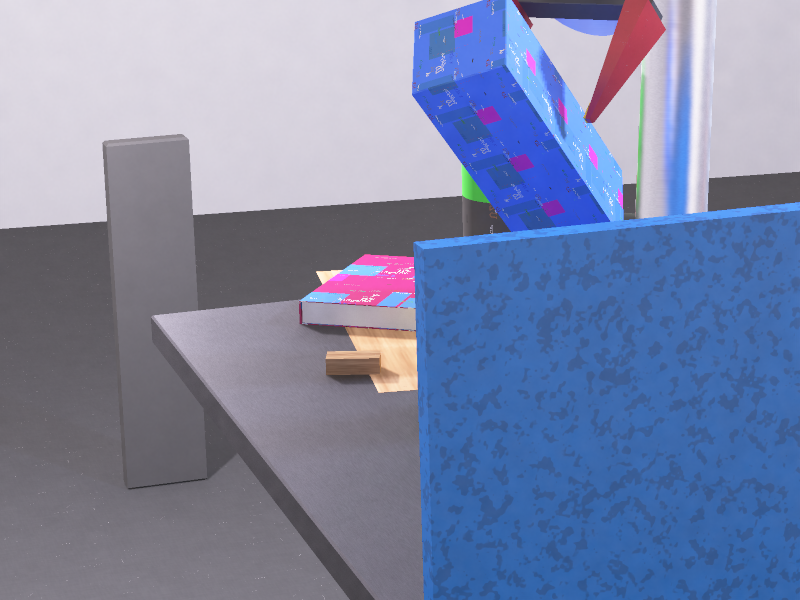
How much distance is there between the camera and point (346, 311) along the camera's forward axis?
2.31 meters

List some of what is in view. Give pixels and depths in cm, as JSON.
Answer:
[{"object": "box", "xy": [513, 119], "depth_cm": 165.4}, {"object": "book", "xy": [365, 296], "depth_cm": 233.5}]

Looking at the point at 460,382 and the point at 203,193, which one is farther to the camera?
the point at 203,193

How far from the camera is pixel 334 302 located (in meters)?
2.32

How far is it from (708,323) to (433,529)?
8.45 inches

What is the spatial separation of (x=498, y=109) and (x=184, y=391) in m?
2.29

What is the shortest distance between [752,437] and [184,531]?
7.461ft

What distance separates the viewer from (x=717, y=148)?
6.02m

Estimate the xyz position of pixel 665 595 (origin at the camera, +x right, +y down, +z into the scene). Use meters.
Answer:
(0.170, 0.189, 1.526)

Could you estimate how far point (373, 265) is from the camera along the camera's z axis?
245.2 cm

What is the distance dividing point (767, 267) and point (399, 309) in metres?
0.84

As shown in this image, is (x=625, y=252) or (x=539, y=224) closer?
(x=625, y=252)

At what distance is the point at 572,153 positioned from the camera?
1697 millimetres

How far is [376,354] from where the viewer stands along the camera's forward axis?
2.17 metres

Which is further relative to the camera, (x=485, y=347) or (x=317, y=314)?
(x=317, y=314)

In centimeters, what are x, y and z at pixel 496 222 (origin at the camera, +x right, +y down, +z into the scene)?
(8.6, -6.9, 212.9)

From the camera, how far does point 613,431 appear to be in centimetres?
148.6

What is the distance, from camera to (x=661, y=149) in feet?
6.52
